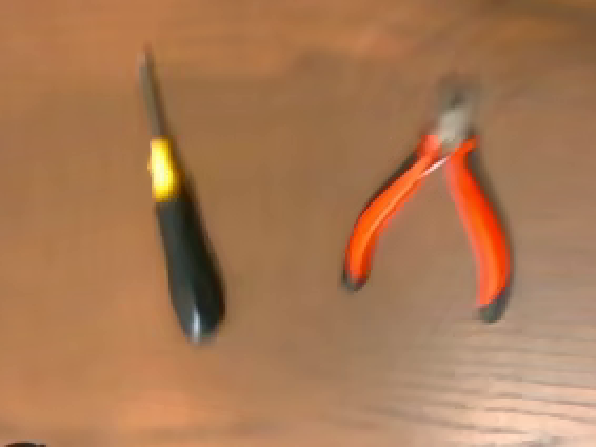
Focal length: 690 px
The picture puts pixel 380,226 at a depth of 12.7 inches.
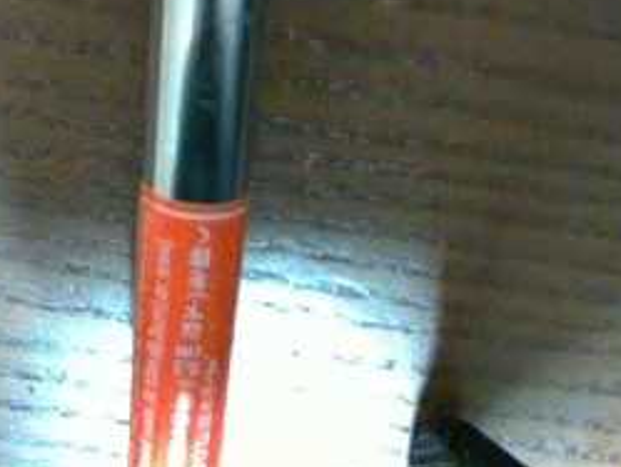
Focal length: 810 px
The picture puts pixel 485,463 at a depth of 3.4 inches.
